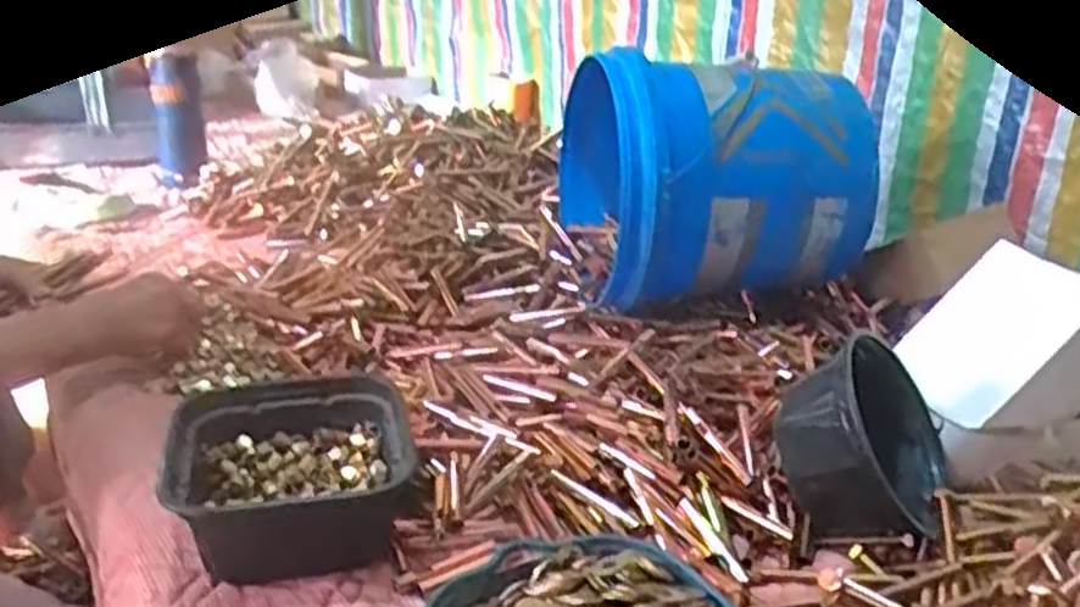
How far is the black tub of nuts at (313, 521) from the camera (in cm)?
73.9
